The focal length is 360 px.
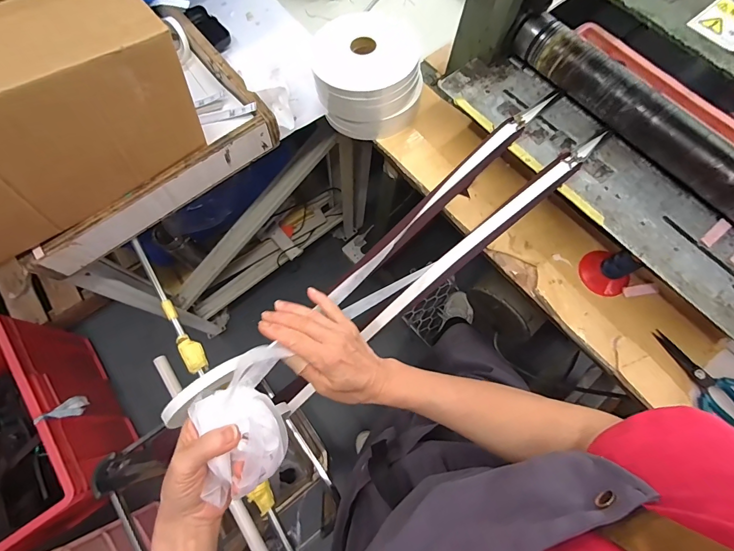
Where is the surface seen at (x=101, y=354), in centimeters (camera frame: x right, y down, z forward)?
(-93.5, 27.8, 125.1)

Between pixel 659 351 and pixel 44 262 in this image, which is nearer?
pixel 44 262

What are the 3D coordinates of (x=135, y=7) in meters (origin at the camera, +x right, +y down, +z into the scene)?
(-0.258, -0.297, 0.392)

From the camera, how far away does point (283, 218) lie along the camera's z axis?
44.27 inches

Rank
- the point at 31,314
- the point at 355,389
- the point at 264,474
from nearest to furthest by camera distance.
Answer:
the point at 264,474, the point at 355,389, the point at 31,314

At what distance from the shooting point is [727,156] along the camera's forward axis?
1.460 feet

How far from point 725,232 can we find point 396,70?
0.480 meters

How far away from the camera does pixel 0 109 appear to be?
330 millimetres

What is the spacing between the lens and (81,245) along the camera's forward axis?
486 mm

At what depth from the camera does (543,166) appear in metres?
0.501

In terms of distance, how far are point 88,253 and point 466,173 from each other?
1.801ft

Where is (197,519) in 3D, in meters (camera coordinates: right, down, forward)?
(-0.139, 0.199, 0.294)

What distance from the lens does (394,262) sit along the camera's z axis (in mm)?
1309

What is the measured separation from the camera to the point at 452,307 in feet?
3.853

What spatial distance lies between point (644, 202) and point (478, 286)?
0.277 metres

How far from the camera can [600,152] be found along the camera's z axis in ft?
1.658

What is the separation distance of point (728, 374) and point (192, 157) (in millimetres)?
802

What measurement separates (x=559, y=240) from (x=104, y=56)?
62.6 cm

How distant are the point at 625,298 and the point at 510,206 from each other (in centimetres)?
22.9

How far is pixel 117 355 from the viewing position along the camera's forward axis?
1257 mm

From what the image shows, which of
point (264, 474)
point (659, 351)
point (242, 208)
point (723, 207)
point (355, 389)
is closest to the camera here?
point (264, 474)

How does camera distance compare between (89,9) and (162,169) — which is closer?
(89,9)
